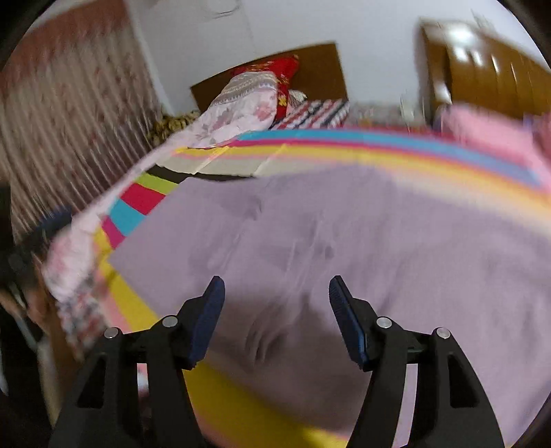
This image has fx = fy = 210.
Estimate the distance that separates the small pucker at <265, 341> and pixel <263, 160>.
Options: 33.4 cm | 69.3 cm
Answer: 33.4 cm
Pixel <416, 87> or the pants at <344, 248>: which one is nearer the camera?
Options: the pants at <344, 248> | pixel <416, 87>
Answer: the pants at <344, 248>
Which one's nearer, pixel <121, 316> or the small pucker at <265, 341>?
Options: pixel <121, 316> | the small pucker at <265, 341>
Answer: the small pucker at <265, 341>
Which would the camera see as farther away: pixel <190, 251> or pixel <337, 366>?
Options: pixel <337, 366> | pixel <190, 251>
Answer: pixel <190, 251>
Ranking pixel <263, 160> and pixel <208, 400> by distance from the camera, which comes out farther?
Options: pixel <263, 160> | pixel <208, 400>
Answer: pixel <263, 160>
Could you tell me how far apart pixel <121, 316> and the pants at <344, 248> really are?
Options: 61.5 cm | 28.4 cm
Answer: 28.4 cm
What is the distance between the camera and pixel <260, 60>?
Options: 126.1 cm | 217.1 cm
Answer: 126.1 cm
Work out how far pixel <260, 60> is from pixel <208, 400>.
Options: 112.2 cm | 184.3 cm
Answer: 184.3 cm
